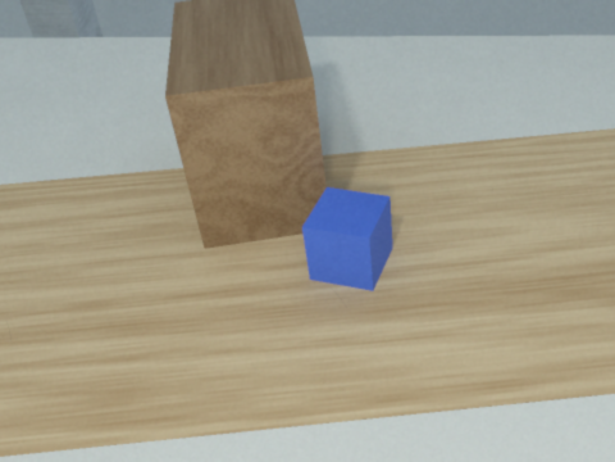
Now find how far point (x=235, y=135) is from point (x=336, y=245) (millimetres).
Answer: 76
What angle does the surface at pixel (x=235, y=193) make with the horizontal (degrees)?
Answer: 90
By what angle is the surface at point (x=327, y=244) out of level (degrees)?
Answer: 90
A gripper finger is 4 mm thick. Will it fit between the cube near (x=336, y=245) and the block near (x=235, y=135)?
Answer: Yes.
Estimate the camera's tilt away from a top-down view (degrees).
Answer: 52
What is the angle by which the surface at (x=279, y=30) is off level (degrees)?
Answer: 0
